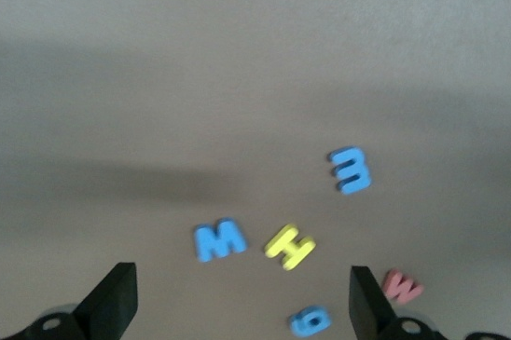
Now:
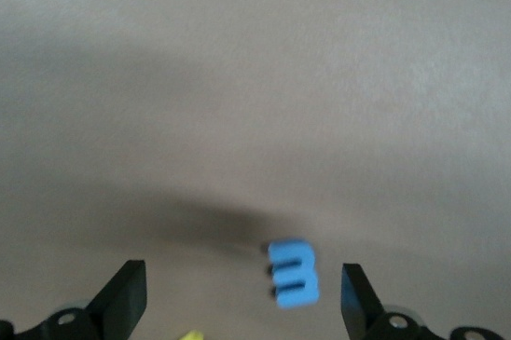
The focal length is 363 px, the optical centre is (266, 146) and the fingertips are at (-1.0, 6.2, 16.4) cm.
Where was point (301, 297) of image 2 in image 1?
[358, 185]
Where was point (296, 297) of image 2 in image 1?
[355, 186]
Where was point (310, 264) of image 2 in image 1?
[361, 161]
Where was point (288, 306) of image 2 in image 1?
[350, 192]
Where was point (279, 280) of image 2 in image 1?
[342, 175]
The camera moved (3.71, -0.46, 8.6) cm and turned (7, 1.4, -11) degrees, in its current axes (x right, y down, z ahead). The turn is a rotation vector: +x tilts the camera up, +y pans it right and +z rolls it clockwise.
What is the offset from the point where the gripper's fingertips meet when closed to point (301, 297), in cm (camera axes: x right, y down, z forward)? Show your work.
Same point in image 1: (358, 185)
Lens distortion: small
With the camera's turn undone = (358, 185) rotated by (-7, -1.4, 11) degrees = (337, 247)
Shift in y = 247 - 297 = -50 px
Pixels from centre = 247 - 146 = 101 px
Depth = (focal length * move down - pixels from centre * move ahead) / shift = (363 * (-0.46) - 101 * 8.6) / (-50) = (-166.98 - 868.6) / (-50) = -1035.58 / (-50) = 20.7 cm
Right of the camera = (x - centre x) * depth / focal length = (301 - 266) * 20.7 / 363 = 2.0 cm
Down from the camera = (y - centre y) * depth / focal length = (297 - 146) * 20.7 / 363 = 8.6 cm
Offset = (right, down, depth) - fingertips = (2.0, 8.6, 20.7) - (-1.0, 6.2, 16.4) = (3.0, 2.4, 4.3) cm
Would closing now pinch that exact spot? no
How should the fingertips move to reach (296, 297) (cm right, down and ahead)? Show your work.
Same point in image 1: (355, 186)
Lens distortion: small
With the camera's turn undone = (355, 186) rotated by (-7, -1.4, 11) degrees = (334, 247)
Shift in y = 247 - 297 = -50 px
Pixels from centre = 247 - 146 = 101 px
Depth = (focal length * move down - pixels from centre * move ahead) / shift = (363 * (-0.46) - 101 * 8.6) / (-50) = (-166.98 - 868.6) / (-50) = -1035.58 / (-50) = 20.7 cm
Right of the camera = (x - centre x) * depth / focal length = (296 - 266) * 20.7 / 363 = 1.7 cm
Down from the camera = (y - centre y) * depth / focal length = (297 - 146) * 20.7 / 363 = 8.6 cm
Offset = (right, down, depth) - fingertips = (1.7, 8.6, 20.7) - (-1.0, 6.2, 16.4) = (2.7, 2.4, 4.3) cm
Would closing now pinch that exact spot? no
